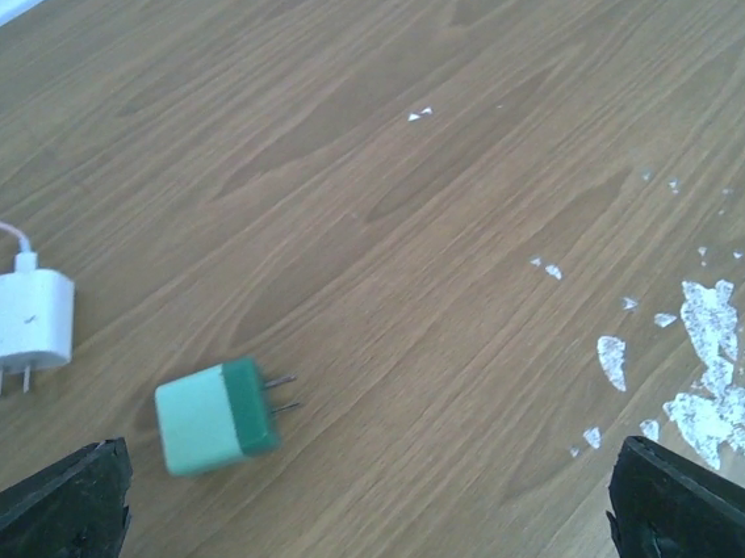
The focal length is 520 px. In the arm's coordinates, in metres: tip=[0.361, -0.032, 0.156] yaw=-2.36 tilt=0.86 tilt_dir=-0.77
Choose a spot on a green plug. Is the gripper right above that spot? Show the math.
Green plug: pixel (214, 418)
Spot straight below the gripper: (379, 496)
Offset right in the picture ≈ -0.069 m
Offset up in the picture ≈ 0.032 m
Picture right, in the arm's axes = (cos(yaw), sin(yaw)) = (cos(-2.36), sin(-2.36)) = (-0.710, -0.704)
Picture up, in the arm's axes = (-sin(yaw), cos(yaw)) = (0.704, -0.710)
Move = offset right × picture right + offset up × picture up = -0.069 × (-0.710, -0.704) + 0.032 × (0.704, -0.710) = (0.072, 0.026) m
New position = tip + move = (0.361, -0.032) + (0.072, 0.026) = (0.433, -0.006) m
Distance to move = √(0.072² + 0.026²) = 0.077 m
Lined up (within 0.02 m)? 0.077 ≥ 0.02, so no
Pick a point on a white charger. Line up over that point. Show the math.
White charger: pixel (19, 323)
Spot straight below the gripper: (379, 496)
Offset right in the picture ≈ -0.166 m
Offset up in the picture ≈ 0.076 m
Picture right, in the arm's axes = (cos(yaw), sin(yaw)) = (cos(-2.36), sin(-2.36)) = (-0.710, -0.704)
Picture up, in the arm's axes = (-sin(yaw), cos(yaw)) = (0.704, -0.710)
Move = offset right × picture right + offset up × picture up = -0.166 × (-0.710, -0.704) + 0.076 × (0.704, -0.710) = (0.171, 0.063) m
New position = tip + move = (0.361, -0.032) + (0.171, 0.063) = (0.532, 0.031) m
Distance to move = √(0.171² + 0.063²) = 0.182 m
Lined up before moving (within 0.02 m)? 0.182 ≥ 0.02, so no
